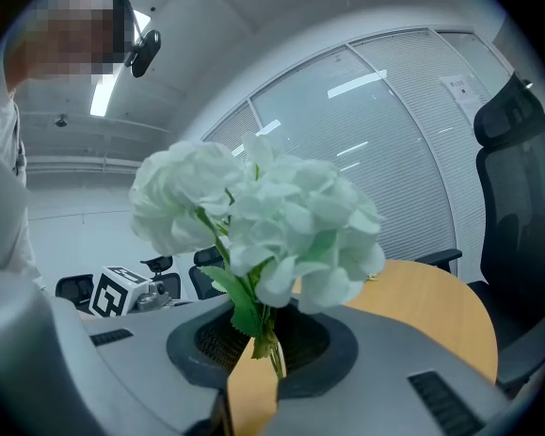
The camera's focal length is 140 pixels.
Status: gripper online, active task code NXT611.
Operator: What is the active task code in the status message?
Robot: The active task code is NXT611.
Operator: What's the range from the camera to the spot at pixel (307, 133)? I need it in centimeters. Roughly is fine.
Robot: 99
Operator: quick q: the spot at pixel (208, 115) under 100 centimeters from the cam? True or false?
Robot: false
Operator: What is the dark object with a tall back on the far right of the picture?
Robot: A black office chair.
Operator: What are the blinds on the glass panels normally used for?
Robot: They are used to block light and give privacy.
Operator: closest to cam between the spot at pixel (330, 137) and the spot at pixel (183, 267)?
Robot: spot at pixel (330, 137)
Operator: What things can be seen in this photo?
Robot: There are white flowers with green leaves, a wooden table, office chairs, a black-and-white box, part of a person, and glass panels with blinds.
Operator: depth check: the white flowers at pixel (264, 213) beyond the spot at pixel (295, 92)? True or false?
Robot: false
